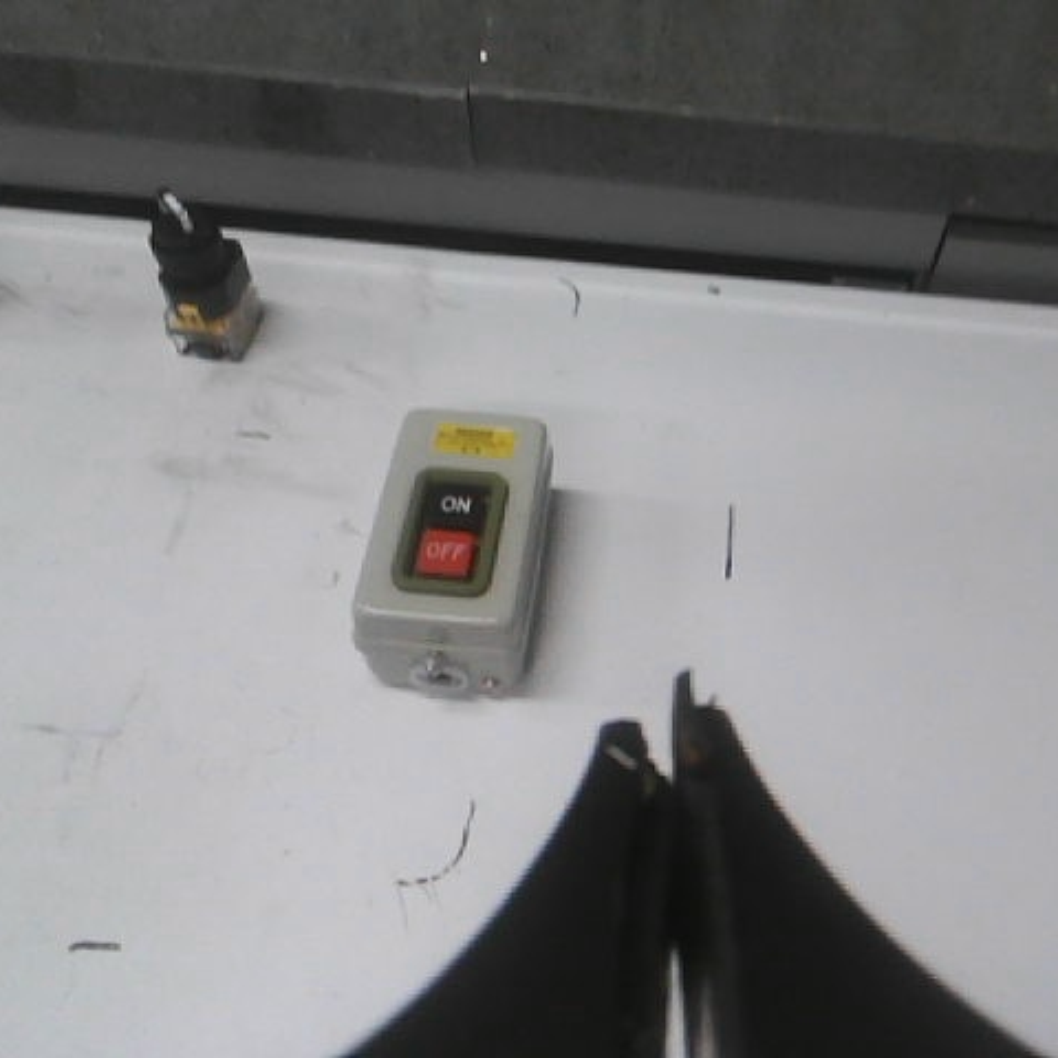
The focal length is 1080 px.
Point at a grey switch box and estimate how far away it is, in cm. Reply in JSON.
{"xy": [450, 571], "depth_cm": 36.3}
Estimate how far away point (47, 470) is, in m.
0.443
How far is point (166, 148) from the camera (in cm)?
51.6
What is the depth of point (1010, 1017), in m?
0.337
